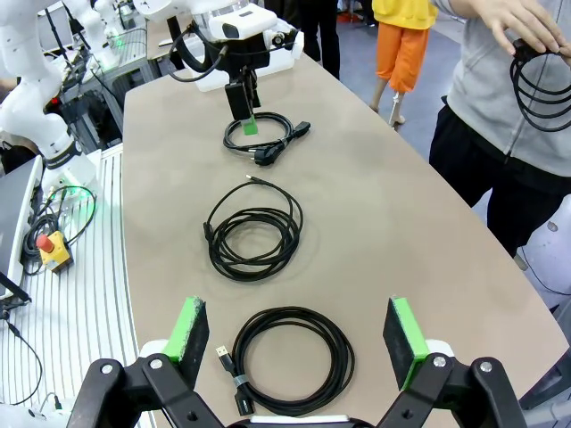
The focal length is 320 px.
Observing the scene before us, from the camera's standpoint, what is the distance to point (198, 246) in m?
0.529

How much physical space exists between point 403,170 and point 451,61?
3040 mm

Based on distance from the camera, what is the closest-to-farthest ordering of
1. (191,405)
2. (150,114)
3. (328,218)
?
(191,405), (328,218), (150,114)

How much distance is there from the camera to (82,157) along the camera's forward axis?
33.53 inches

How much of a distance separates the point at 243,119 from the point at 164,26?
207.8 cm

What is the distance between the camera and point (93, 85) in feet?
5.076

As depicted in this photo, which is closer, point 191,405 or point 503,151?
point 191,405

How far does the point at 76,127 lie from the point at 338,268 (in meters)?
2.271

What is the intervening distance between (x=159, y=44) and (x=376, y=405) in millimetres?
2022

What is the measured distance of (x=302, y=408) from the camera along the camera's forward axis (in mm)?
347

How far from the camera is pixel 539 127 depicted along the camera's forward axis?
18.10 inches

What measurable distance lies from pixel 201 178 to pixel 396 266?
15.90 inches

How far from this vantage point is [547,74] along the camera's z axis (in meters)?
0.382

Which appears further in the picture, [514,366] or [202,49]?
[202,49]

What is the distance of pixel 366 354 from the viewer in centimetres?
39.4

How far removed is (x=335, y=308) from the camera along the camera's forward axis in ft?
1.441

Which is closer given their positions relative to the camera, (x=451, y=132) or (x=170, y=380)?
(x=170, y=380)

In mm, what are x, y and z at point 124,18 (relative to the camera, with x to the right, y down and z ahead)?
(-1677, -2088, 2551)

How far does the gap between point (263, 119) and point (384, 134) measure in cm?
28.1

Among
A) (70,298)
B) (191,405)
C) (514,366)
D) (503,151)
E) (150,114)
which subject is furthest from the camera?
(150,114)

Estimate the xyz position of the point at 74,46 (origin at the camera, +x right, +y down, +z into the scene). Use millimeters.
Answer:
(-1818, -1490, 2034)

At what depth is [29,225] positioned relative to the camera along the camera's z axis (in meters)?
0.795

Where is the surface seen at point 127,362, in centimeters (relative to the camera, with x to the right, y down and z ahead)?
(-32.3, 28.3, 55.2)
